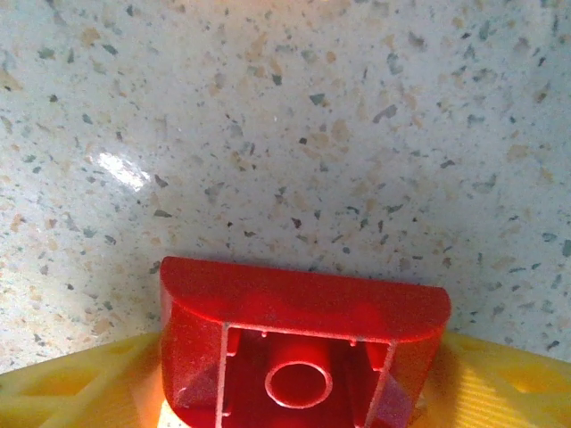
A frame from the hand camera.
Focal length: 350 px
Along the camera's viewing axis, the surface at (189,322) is 65 millimetres out.
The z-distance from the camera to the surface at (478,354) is 73 millimetres.
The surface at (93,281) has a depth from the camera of 85 millimetres.
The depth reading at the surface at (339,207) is 77 millimetres.
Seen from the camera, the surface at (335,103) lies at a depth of 69 millimetres.
